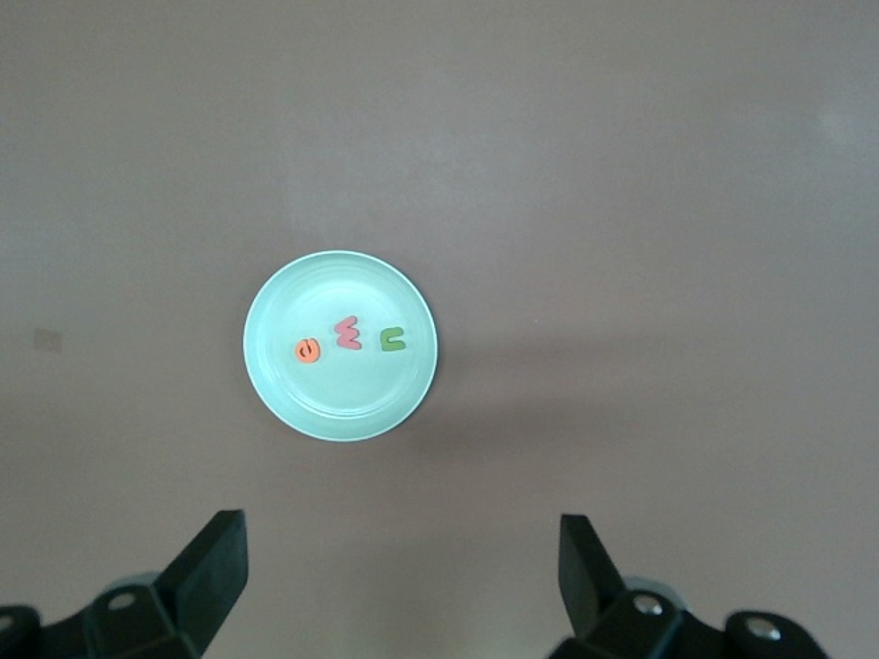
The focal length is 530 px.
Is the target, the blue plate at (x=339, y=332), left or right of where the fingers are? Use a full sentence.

Compared with the jaws, the blue plate at (x=339, y=332) is off to the left.

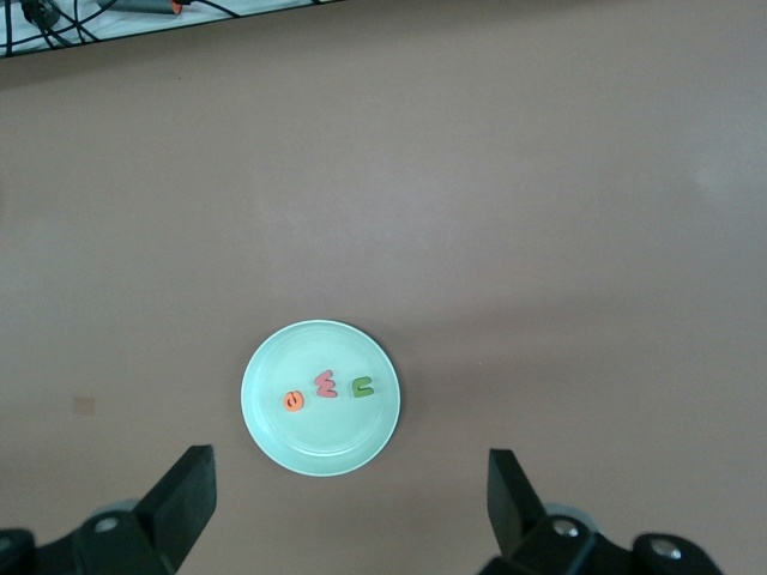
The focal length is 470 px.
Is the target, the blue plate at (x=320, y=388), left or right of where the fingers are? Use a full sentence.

Compared with the jaws, the blue plate at (x=320, y=388) is off to the left.

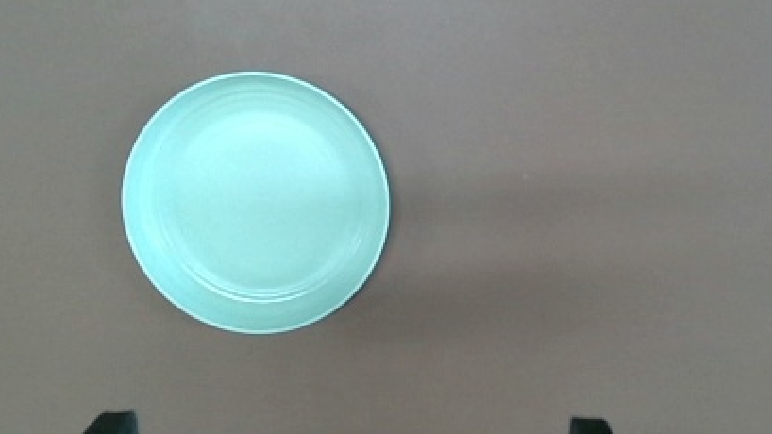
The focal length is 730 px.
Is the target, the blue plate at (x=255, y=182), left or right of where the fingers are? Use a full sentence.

Compared with the jaws, the blue plate at (x=255, y=182) is off to the left.

